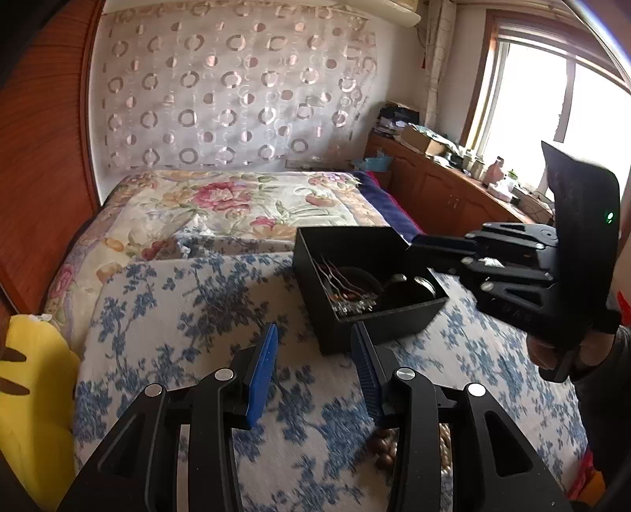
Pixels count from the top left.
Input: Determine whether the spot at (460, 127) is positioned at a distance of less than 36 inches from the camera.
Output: Nope.
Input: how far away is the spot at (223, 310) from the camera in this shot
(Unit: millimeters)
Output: 232 millimeters.
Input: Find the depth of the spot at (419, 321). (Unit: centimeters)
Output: Roughly 22.5 centimeters.
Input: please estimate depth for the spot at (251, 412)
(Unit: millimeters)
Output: I'd estimate 66 millimeters.
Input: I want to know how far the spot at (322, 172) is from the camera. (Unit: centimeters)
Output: 136.8 centimeters.
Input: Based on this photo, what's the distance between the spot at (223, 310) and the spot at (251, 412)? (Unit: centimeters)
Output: Around 18.1 centimeters.
